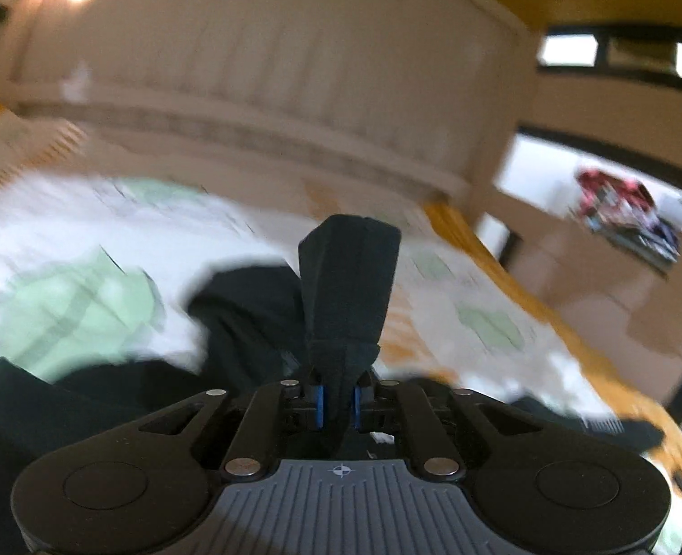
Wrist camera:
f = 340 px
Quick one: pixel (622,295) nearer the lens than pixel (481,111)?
yes
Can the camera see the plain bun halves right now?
no
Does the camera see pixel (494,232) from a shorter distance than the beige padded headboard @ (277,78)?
no
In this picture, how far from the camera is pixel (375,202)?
Approximately 1033 millimeters.
